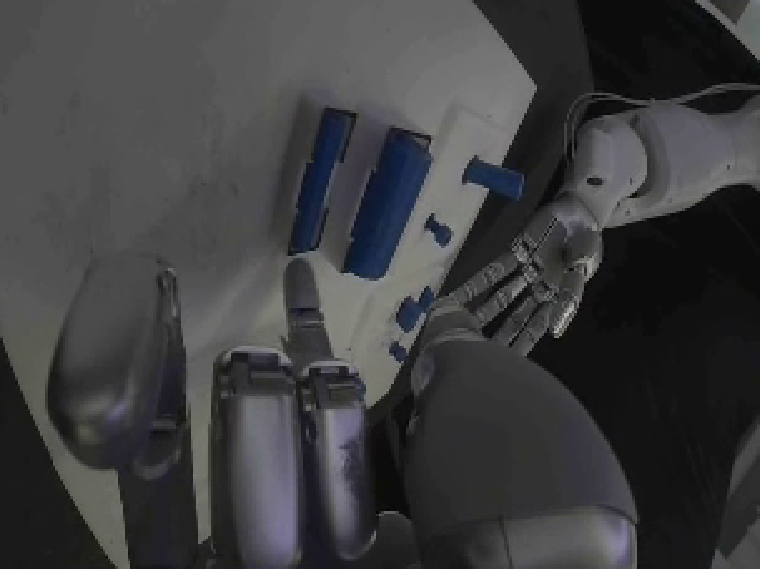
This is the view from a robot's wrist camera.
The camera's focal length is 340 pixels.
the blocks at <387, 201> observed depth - 7in.
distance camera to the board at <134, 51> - 3in.
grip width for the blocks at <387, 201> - 1in.
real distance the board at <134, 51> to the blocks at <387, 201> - 5in.
